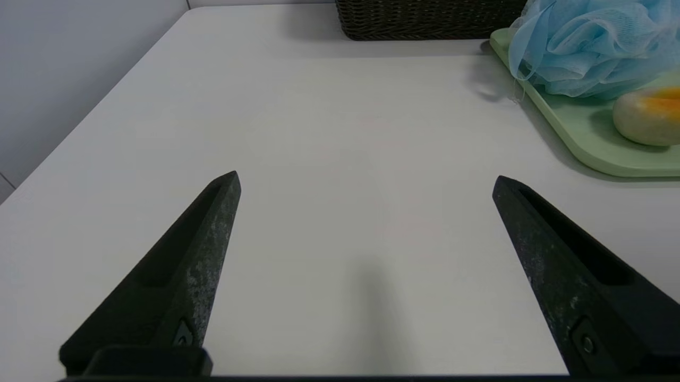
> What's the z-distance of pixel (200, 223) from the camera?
9.3 cm
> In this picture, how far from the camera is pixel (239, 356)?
16.5 cm
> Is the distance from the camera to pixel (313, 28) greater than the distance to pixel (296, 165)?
yes
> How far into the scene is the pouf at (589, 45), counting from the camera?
26.9 cm
